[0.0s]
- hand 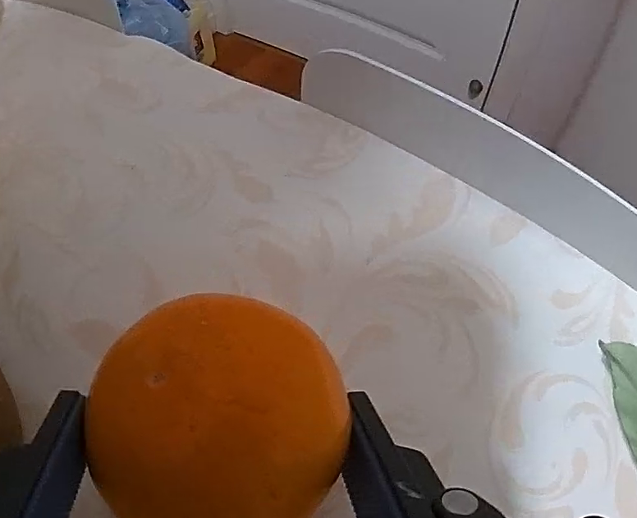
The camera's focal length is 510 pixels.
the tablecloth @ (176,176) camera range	17 centimeters.
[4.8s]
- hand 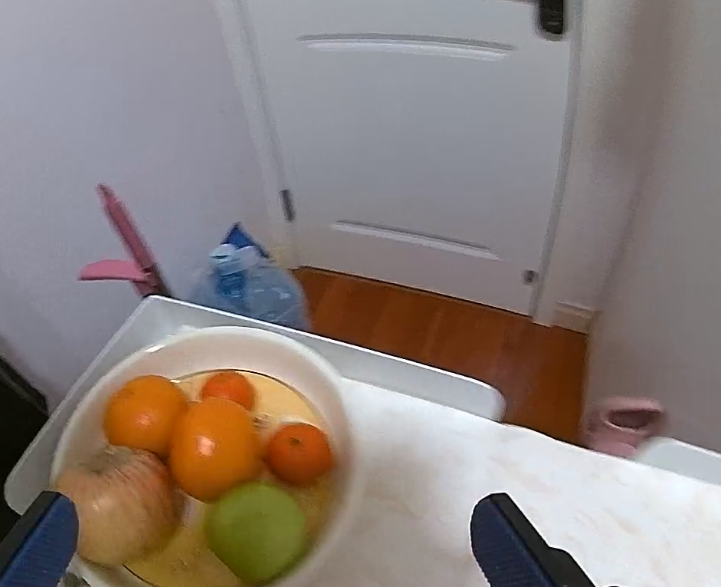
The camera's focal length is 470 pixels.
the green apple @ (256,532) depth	20 centimeters.
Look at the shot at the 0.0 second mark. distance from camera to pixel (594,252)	15 centimeters.
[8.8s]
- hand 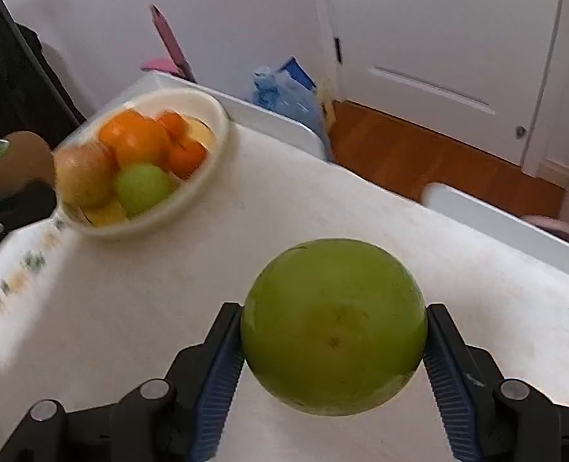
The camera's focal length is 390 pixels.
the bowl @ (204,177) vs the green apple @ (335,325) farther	The bowl.
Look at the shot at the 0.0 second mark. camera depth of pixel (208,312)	10 centimeters.
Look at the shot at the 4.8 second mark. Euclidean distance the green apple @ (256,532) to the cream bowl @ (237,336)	15 centimeters.
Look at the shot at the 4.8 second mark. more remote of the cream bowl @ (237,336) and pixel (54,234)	Pixel (54,234).
